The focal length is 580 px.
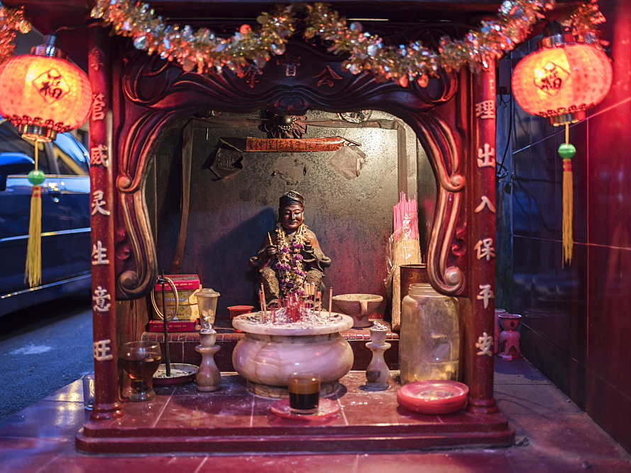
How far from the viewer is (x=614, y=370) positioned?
10.9ft

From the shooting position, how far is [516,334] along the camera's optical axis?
16.8ft

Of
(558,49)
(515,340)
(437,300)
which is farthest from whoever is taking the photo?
(515,340)

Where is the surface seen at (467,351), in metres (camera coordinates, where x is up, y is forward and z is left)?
(-0.72, 3.63, -0.95)

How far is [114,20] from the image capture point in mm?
2985

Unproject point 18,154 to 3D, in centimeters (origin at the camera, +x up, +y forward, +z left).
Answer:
(77, 538, 280)

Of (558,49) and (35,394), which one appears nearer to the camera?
(558,49)

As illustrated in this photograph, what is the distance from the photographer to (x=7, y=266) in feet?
19.2

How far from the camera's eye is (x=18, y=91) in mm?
2947

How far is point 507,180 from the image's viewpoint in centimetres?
561

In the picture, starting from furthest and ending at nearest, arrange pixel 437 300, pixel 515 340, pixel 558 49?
pixel 515 340 > pixel 437 300 > pixel 558 49

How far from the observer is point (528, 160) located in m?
4.91

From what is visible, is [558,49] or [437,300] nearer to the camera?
[558,49]

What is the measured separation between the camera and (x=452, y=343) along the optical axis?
3.86 metres

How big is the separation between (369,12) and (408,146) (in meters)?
2.19

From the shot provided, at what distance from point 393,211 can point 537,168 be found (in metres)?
1.32

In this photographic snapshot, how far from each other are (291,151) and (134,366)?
98.7 inches

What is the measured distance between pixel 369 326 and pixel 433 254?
1.52 metres

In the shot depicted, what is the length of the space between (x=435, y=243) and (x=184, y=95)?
1765 mm

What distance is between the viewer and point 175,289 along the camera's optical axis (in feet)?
14.1

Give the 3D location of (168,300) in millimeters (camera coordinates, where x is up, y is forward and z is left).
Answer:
(-529, 4772, 1225)

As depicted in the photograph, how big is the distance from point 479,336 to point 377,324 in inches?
34.0

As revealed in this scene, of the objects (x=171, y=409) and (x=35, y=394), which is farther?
(x=35, y=394)
